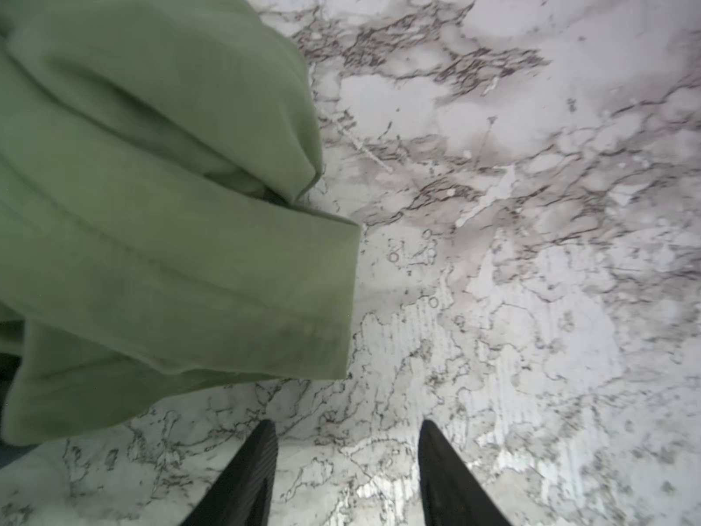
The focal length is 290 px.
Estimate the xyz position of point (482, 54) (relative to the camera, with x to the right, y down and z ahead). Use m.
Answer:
(0.079, -0.117, 0.182)

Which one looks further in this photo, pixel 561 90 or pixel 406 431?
pixel 561 90

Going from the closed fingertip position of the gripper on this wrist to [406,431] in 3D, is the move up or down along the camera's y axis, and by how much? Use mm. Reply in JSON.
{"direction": "down", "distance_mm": 26}

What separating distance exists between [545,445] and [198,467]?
17.3cm

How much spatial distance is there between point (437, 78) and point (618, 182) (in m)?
0.116

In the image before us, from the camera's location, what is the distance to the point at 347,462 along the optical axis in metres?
0.143

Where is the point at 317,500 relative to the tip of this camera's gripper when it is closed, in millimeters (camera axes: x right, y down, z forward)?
(-13, 55, 47)

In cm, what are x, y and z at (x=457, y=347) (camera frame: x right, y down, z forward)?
(5.6, 4.1, 15.3)

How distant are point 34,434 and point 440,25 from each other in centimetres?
25.7

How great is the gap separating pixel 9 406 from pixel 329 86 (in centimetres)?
18.7

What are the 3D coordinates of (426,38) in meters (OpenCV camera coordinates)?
(0.046, -0.127, 0.183)

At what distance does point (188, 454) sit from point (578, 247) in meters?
0.228

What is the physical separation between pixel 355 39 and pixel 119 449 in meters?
0.247

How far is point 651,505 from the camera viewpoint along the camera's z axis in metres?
0.143

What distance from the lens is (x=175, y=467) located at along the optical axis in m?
0.140

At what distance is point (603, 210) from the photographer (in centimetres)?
16.7

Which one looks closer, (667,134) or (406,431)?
(406,431)

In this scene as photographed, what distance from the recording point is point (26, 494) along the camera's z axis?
137mm

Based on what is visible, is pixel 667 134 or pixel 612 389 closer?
pixel 612 389

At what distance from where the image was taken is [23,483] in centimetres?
13.8

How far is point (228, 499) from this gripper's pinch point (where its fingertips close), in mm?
40

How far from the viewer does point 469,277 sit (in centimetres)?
15.9

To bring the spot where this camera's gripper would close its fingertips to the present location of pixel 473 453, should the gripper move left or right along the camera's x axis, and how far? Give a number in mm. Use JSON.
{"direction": "right", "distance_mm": 64}

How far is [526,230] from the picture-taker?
16.4cm

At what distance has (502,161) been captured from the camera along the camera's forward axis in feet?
0.560
